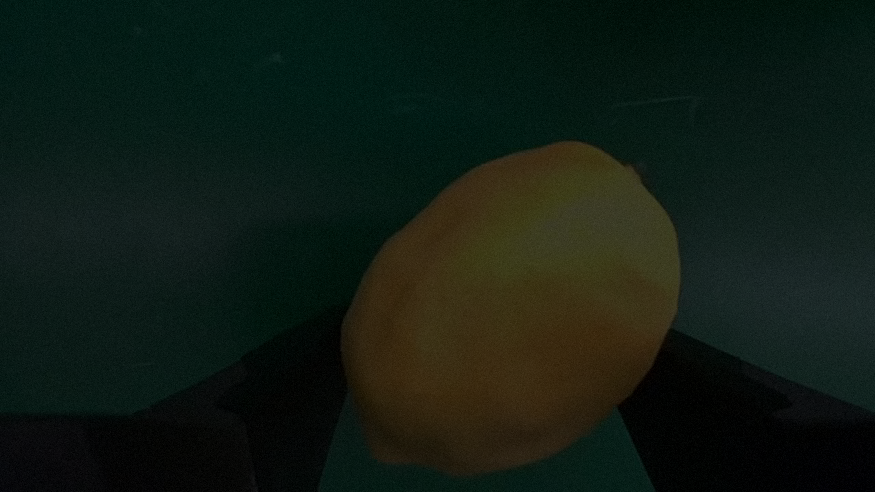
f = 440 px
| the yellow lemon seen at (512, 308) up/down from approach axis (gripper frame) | 2.3cm up |
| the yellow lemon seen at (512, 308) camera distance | 7.0cm |
